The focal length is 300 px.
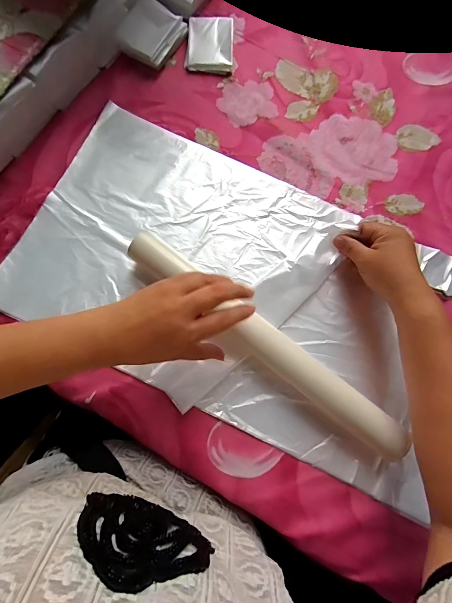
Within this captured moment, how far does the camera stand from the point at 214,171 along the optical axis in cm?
39.7

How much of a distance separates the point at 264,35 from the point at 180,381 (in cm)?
52.3

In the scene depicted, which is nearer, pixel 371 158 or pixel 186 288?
pixel 186 288

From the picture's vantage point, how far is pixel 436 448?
0.826 ft

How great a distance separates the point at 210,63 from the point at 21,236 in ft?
1.162

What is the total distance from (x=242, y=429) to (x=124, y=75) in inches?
19.89

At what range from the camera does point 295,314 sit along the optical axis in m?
0.358

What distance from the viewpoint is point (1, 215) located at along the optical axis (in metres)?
0.369

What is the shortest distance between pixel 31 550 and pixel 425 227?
1.658 ft

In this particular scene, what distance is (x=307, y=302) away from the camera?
14.23 inches

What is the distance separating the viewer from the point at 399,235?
0.313 m

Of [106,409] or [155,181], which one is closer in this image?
[106,409]

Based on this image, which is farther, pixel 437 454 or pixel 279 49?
pixel 279 49

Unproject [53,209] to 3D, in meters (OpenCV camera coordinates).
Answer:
(-0.216, -0.115, 0.371)

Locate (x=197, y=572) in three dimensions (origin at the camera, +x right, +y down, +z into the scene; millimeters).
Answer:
(-19, 178, 194)

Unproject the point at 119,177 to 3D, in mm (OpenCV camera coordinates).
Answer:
(-140, -163, 389)

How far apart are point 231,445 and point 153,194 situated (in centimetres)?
32.2

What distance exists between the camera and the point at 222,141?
1.354 feet

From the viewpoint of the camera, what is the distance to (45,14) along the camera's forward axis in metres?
0.366

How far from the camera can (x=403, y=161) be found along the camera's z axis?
1.364ft

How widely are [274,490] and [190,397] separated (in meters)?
0.135

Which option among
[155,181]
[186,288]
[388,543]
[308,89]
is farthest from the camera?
[308,89]

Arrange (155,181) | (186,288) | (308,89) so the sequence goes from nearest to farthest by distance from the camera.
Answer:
(186,288)
(155,181)
(308,89)
